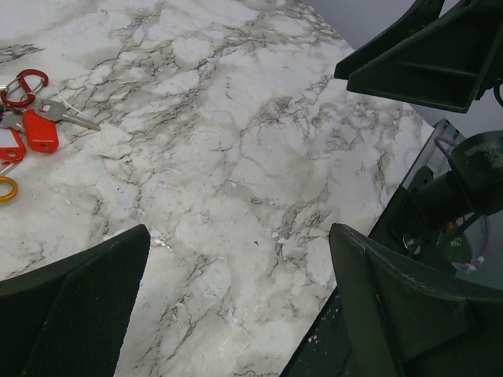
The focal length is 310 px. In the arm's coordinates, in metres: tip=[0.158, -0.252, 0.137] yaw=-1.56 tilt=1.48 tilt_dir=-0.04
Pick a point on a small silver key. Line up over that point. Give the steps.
Small silver key: at (56, 113)
Going straight down, the gripper lands at: (175, 297)
Error right in the image ~ -0.127 m
Error up in the image ~ 0.145 m
Image right, in the arm's axes = (cos(yaw), sin(yaw)) = (cos(-1.56), sin(-1.56)) = (0.011, -1.000)
Image up, in the arm's axes = (-sin(yaw), cos(yaw)) = (1.000, 0.011)
Move = error right * image right + error up * image up = -0.127 * (0.011, -1.000) + 0.145 * (1.000, 0.011) = (0.144, 0.129) m
Target = tip + move = (0.158, -0.252) + (0.144, 0.129) = (0.302, -0.123) m
Length of the move = sqrt(0.144**2 + 0.129**2) = 0.193 m
Lined up already (within 0.02 m)? 0.193 >= 0.02, so no
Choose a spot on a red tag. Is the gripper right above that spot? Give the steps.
Red tag: at (41, 131)
Going straight down, the gripper lands at: (175, 297)
Error right in the image ~ -0.132 m
Error up in the image ~ 0.119 m
Image right, in the arm's axes = (cos(yaw), sin(yaw)) = (cos(-1.56), sin(-1.56)) = (0.011, -1.000)
Image up, in the arm's axes = (-sin(yaw), cos(yaw)) = (1.000, 0.011)
Move = error right * image right + error up * image up = -0.132 * (0.011, -1.000) + 0.119 * (1.000, 0.011) = (0.118, 0.133) m
Target = tip + move = (0.158, -0.252) + (0.118, 0.133) = (0.276, -0.119) m
Length of the move = sqrt(0.118**2 + 0.133**2) = 0.178 m
Lined up (within 0.02 m)? 0.178 >= 0.02, so no
